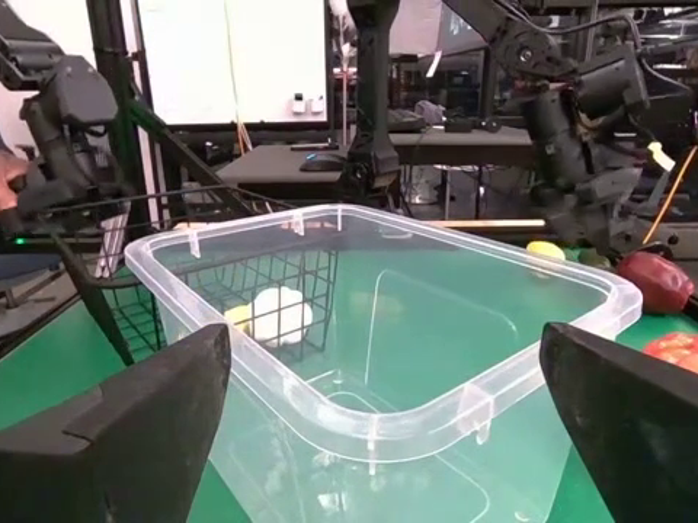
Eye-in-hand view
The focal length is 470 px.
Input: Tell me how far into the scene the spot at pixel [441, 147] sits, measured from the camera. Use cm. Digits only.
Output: 107.9
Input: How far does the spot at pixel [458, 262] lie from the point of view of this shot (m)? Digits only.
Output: 0.285
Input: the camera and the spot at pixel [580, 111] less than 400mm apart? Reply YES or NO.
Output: NO
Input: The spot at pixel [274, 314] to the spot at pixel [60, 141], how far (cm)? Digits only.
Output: 28.7
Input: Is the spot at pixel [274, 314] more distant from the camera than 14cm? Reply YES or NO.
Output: YES
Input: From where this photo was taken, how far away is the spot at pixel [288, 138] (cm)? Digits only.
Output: 362.9
